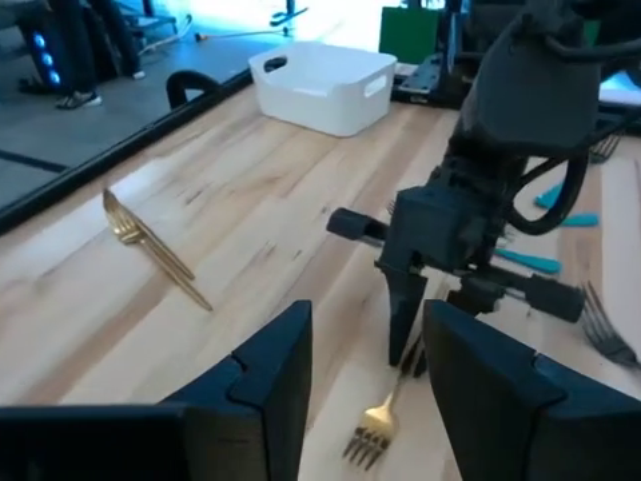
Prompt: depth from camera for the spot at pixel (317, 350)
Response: 34.2 centimetres from the camera.

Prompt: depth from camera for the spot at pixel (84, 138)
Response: 261.7 centimetres from the camera.

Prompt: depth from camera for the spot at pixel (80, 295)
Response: 40.1 centimetres from the camera.

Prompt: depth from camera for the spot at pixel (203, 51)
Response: 381.8 centimetres from the camera.

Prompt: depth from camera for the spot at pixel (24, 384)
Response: 33.0 centimetres from the camera.

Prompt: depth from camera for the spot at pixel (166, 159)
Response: 59.4 centimetres from the camera.

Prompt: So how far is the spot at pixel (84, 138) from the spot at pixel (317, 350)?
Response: I'd say 276.9 centimetres.

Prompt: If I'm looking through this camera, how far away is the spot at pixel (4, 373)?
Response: 33.9 centimetres.

